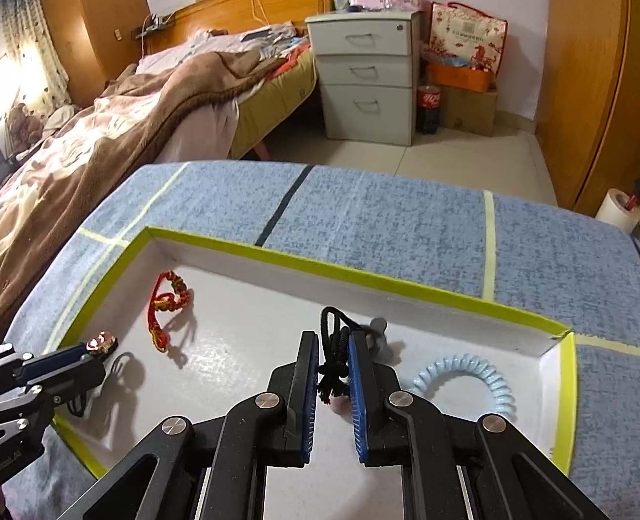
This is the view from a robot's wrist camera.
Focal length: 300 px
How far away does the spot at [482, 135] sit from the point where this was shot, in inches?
47.0 inches
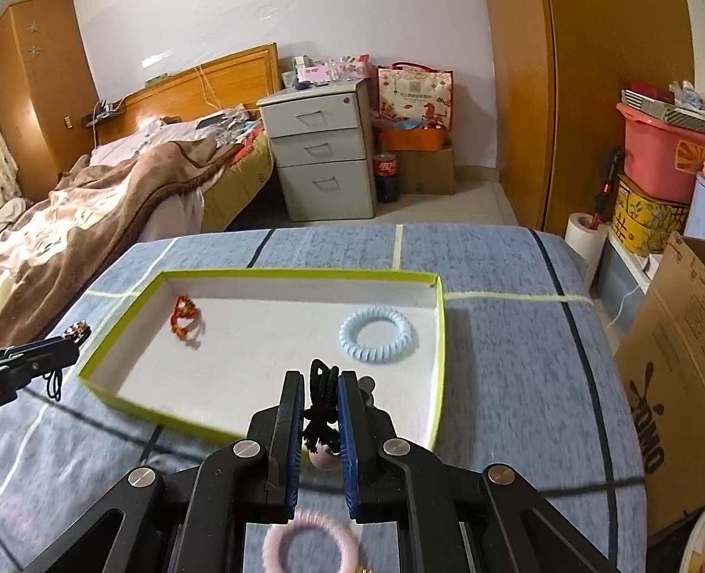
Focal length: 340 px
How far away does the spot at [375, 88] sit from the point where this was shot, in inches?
53.5 inches
